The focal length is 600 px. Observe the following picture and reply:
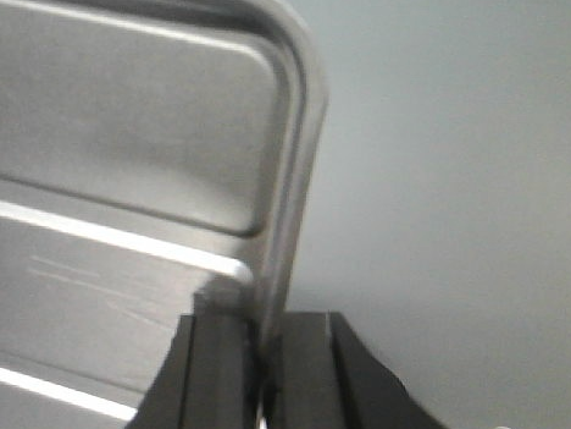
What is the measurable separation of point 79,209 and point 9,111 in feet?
0.078

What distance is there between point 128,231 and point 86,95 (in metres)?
0.029

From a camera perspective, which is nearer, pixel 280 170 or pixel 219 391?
pixel 219 391

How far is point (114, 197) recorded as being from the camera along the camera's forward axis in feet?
0.392

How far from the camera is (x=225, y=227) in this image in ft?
0.390

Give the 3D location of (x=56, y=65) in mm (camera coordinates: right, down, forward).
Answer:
(-43, -28, 110)

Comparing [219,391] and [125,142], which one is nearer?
[219,391]

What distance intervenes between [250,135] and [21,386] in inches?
3.36

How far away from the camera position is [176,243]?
12.1cm

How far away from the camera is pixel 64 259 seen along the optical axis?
0.126 m

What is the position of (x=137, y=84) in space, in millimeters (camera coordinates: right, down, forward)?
(-27, -24, 108)

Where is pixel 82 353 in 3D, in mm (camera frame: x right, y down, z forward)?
(-46, 32, 136)

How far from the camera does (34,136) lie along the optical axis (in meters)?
0.117

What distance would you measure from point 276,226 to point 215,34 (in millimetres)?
37

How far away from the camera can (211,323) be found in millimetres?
106

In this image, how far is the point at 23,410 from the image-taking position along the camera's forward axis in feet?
0.469

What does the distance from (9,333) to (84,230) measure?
0.034 metres

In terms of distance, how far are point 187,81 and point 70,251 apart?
46mm

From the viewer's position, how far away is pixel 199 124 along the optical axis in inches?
4.31

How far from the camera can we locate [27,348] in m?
0.137

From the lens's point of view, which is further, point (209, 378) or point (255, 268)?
point (255, 268)
